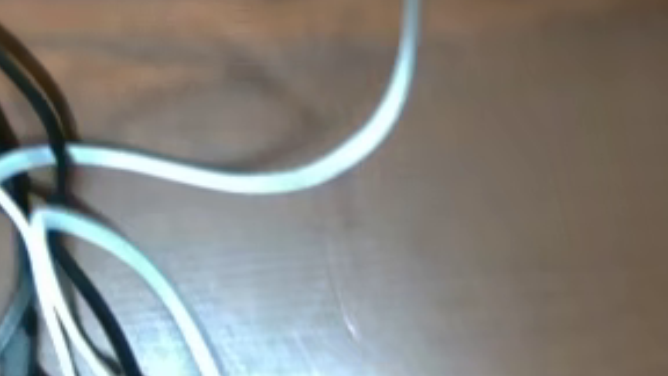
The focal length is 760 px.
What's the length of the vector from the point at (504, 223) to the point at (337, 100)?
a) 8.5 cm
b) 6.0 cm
b
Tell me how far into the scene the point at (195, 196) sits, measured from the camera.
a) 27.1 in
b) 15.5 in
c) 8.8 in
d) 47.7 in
c
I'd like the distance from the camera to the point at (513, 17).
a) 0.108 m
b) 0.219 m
b
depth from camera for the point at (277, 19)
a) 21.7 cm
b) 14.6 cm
a
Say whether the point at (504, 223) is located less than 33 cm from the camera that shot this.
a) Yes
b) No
a
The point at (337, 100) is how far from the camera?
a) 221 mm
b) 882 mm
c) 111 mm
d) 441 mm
a
